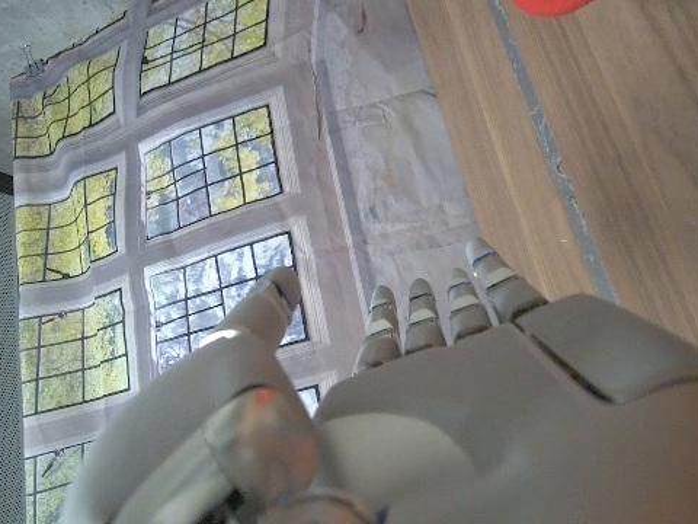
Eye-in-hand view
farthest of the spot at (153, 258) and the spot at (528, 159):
the spot at (153, 258)
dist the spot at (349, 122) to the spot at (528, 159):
35.6cm
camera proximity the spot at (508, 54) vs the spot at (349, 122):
the spot at (508, 54)
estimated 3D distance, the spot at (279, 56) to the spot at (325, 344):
49.3cm
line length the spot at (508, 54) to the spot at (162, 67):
69.7cm
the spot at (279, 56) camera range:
62.5cm
